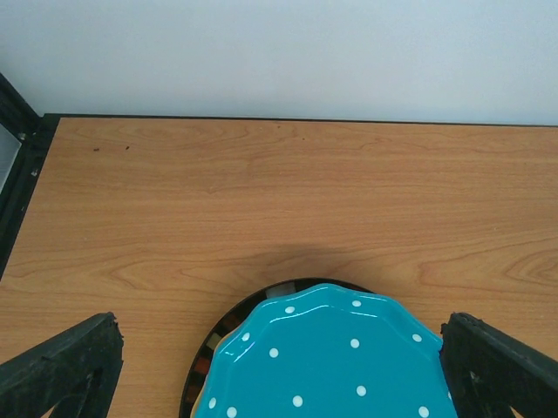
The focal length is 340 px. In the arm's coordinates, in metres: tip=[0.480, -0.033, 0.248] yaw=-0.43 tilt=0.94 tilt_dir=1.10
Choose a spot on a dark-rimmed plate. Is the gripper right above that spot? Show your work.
Dark-rimmed plate: pixel (199, 370)
Spot straight below the gripper: (268, 375)
Offset right in the picture: about -0.057 m
Offset up in the picture: about 0.004 m
Picture right, in the arm's axes = (cos(yaw), sin(yaw)) = (cos(-0.43), sin(-0.43)) = (0.909, -0.417)
Picture up, in the arm's axes = (-sin(yaw), cos(yaw)) = (0.417, 0.909)
Move = offset right * picture right + offset up * picture up = -0.057 * (0.909, -0.417) + 0.004 * (0.417, 0.909) = (-0.050, 0.027) m
Goal = tip + move = (0.480, -0.033) + (-0.050, 0.027) = (0.430, -0.006) m
Length of the move = sqrt((-0.050)^2 + 0.027^2) = 0.057 m
Lined up (within 0.02 m)? 0.057 >= 0.02, so no
